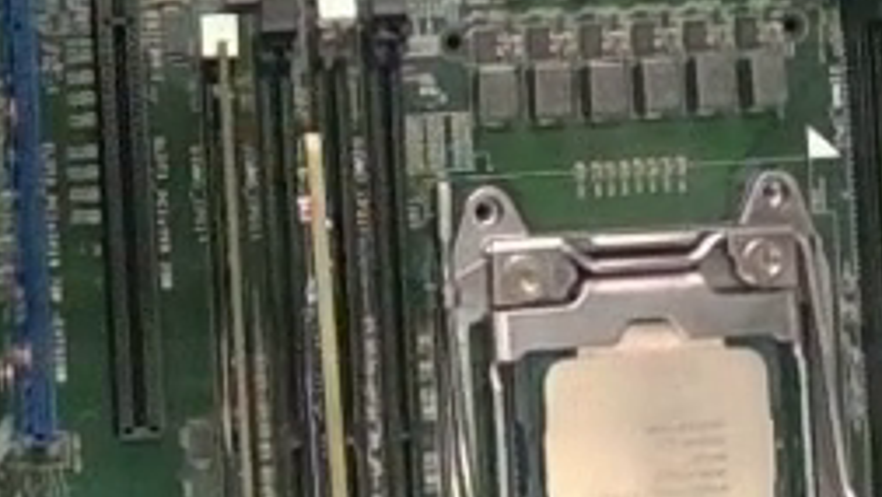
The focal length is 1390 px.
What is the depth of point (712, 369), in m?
0.26
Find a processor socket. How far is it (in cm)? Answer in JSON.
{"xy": [656, 474], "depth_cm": 25.6}
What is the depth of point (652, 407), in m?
0.26
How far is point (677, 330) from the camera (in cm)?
25.8
